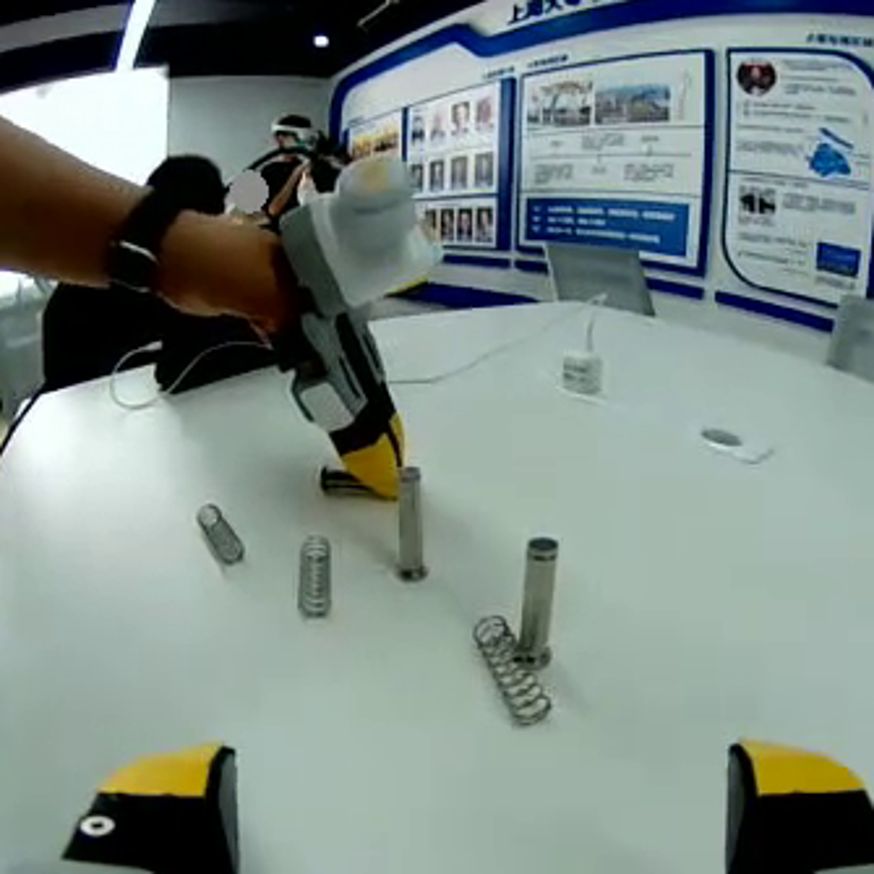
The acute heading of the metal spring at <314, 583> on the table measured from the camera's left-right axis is 82°.
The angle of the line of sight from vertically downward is 69°.
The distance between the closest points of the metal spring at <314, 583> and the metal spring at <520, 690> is 0.069 metres.
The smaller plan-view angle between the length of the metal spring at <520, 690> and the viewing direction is 13°.
